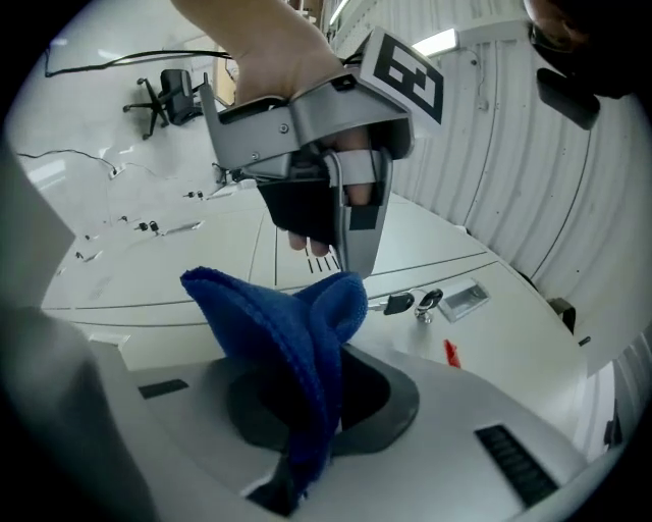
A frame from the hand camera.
[INFO] the spot at (388, 279) depth from viewpoint: 17.9 centimetres.
[INFO] the spot at (410, 221) depth from viewpoint: 32.8 centimetres.
[INFO] the spot at (345, 237) depth from viewpoint: 10.4 centimetres.
[INFO] the spot at (243, 245) depth from viewpoint: 23.1 centimetres.
[INFO] the spot at (367, 231) depth from viewpoint: 10.3 centimetres.
[INFO] the spot at (424, 184) depth from viewpoint: 148.1 centimetres.
[INFO] the spot at (393, 221) observed depth: 31.9 centimetres.
